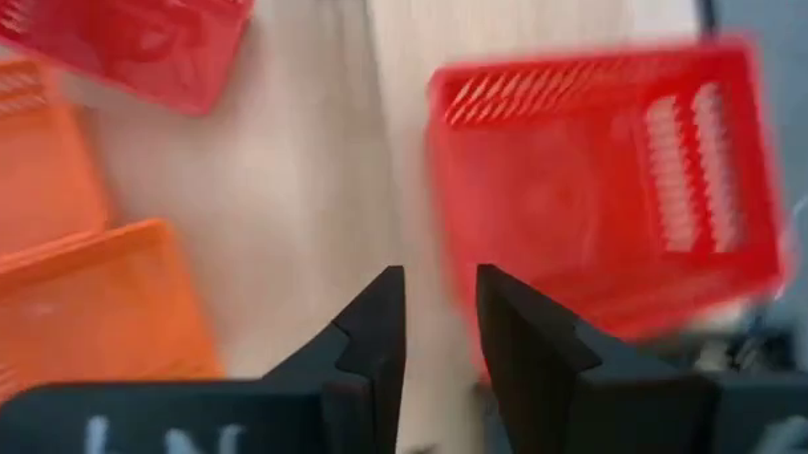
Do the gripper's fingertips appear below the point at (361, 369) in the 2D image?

No.

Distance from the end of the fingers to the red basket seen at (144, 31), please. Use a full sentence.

The gap from the gripper tips to the red basket seen at (144, 31) is around 29.4 cm.

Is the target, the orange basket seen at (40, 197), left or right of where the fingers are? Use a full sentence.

The lateral correction needed for the orange basket seen at (40, 197) is to the left.

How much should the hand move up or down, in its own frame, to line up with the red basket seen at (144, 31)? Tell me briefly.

Move 7.1 cm up.

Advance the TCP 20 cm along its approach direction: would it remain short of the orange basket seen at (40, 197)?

No

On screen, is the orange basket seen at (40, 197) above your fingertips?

Yes.

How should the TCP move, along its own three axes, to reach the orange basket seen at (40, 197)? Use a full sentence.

It's 24.0 cm left, 2.8 cm down and 16.1 cm forward in the gripper's frame.

